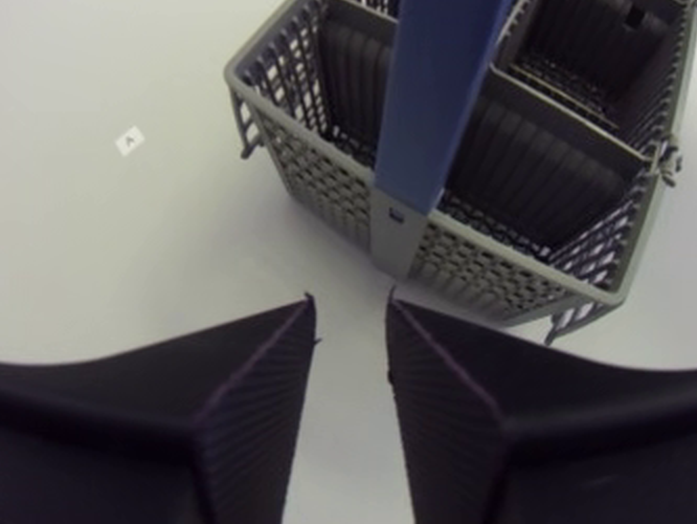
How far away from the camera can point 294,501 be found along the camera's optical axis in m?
0.227

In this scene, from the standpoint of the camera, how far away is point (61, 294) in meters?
0.256

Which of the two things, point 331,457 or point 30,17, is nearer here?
point 331,457

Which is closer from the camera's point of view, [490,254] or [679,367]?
[490,254]

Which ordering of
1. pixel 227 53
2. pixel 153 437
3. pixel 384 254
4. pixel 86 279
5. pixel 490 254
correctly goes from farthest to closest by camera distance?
pixel 227 53, pixel 86 279, pixel 384 254, pixel 490 254, pixel 153 437

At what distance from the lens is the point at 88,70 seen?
29.1cm

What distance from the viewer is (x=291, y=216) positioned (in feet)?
0.853

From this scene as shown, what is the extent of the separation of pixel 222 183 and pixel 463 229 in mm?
169

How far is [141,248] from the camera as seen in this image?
26.0 centimetres

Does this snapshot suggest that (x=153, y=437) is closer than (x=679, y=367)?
Yes

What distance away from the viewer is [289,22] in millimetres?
157

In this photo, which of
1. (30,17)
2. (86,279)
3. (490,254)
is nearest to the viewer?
(490,254)

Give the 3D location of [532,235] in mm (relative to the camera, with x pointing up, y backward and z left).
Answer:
(11, -224, -92)

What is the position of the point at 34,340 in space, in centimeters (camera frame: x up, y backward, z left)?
(-5.7, -25.0, 19.5)

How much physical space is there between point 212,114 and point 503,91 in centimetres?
18.8

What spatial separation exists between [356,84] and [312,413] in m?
0.162

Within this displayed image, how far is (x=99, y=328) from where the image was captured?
0.250 m

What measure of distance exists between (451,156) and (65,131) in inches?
11.28

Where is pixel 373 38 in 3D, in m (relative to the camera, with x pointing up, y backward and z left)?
(0.088, -0.172, -0.010)

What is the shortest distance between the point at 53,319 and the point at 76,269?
0.036m

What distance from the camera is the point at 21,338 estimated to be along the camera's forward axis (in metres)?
0.250

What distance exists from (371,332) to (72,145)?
9.10 inches

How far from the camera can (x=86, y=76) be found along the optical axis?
29.0cm
